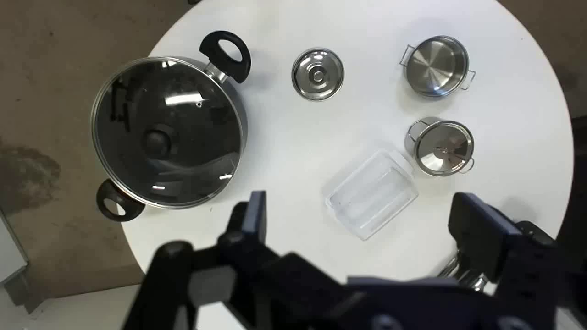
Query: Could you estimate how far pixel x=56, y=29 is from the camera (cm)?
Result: 131.8 centimetres
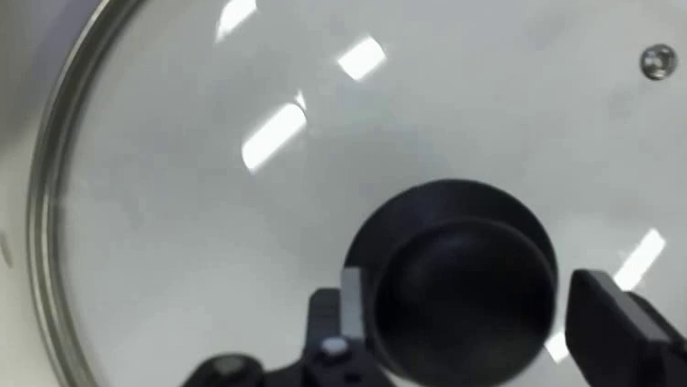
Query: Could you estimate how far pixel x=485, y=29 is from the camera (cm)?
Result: 20.6 centimetres
